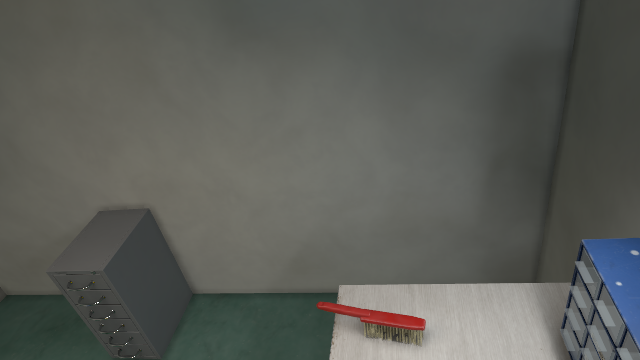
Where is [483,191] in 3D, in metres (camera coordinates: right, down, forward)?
(0.663, 0.047, 1.695)

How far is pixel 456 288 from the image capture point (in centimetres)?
116.2

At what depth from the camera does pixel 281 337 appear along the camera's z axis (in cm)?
201.1

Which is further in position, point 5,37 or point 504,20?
point 5,37

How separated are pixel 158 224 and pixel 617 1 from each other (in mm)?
1971

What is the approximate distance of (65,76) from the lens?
1660 mm

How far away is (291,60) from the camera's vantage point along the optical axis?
58.73 inches

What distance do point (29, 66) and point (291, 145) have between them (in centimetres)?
108.2

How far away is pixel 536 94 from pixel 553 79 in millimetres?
68

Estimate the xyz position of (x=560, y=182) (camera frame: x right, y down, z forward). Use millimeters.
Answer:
(880, 9, 1530)

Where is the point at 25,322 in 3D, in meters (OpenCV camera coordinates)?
(-1.692, 0.819, 2.401)

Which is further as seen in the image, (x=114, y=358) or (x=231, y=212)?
(x=114, y=358)

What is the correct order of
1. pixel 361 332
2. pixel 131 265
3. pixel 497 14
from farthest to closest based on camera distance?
pixel 131 265 → pixel 497 14 → pixel 361 332

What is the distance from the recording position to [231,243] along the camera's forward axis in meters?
2.077

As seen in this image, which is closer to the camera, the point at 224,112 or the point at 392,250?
the point at 224,112

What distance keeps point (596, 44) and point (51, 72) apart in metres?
1.904

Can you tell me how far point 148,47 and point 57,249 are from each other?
1411 mm

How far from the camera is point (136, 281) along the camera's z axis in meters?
1.886

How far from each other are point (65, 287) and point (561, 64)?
2.106 m

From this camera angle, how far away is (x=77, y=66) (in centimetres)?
162.7

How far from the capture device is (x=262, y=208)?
1.915 metres

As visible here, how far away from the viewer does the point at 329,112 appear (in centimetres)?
158.9

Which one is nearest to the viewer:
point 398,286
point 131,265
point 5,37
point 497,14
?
point 398,286
